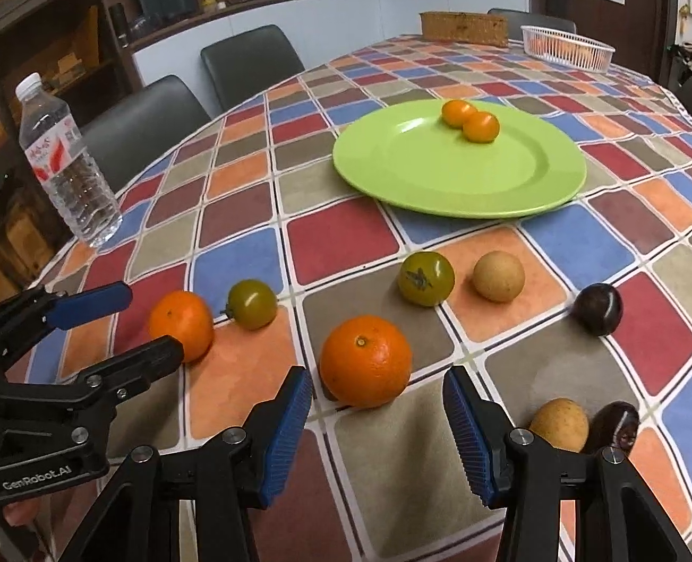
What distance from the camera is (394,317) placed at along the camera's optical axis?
0.555 ft

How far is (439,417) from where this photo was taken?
0.427 ft

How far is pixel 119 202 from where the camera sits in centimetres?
36.4

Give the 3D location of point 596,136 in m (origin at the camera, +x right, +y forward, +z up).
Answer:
(0.286, 0.271, 0.173)

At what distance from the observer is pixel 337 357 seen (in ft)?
0.42

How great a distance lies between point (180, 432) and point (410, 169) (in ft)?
0.80

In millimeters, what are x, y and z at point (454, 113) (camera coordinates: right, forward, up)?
(102, 277, 164)

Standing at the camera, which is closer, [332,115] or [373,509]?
[373,509]

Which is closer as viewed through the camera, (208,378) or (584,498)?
(584,498)

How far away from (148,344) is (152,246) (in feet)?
0.58

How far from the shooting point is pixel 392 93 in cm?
41.0

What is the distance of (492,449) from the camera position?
0.228 ft

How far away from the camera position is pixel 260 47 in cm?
91.3

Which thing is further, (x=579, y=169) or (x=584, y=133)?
(x=584, y=133)

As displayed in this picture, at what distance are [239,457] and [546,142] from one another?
1.045 ft

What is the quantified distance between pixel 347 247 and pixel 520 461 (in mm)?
167

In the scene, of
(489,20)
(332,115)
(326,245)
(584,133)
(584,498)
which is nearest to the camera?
(584,498)

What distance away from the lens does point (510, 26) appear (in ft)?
2.66

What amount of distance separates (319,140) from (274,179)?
0.08 m

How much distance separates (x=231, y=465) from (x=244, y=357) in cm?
10.6

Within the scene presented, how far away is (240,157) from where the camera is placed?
0.35 m

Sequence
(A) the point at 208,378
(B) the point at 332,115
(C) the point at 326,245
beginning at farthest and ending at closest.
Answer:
(B) the point at 332,115, (C) the point at 326,245, (A) the point at 208,378

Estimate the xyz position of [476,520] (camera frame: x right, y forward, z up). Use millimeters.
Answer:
(49, 97, -96)
